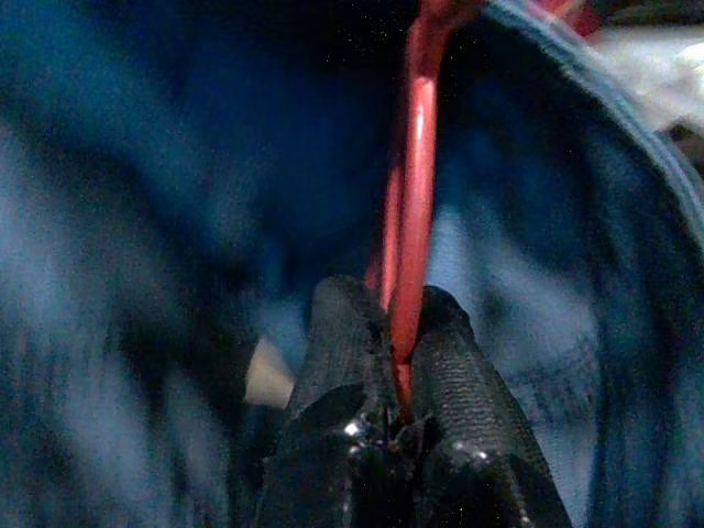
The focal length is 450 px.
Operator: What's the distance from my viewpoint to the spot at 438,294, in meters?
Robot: 0.08m
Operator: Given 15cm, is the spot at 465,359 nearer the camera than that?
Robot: yes
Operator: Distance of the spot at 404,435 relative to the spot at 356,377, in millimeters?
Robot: 10mm
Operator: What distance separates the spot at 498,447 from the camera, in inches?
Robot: 2in
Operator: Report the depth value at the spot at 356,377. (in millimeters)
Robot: 62mm
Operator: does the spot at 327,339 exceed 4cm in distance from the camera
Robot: yes
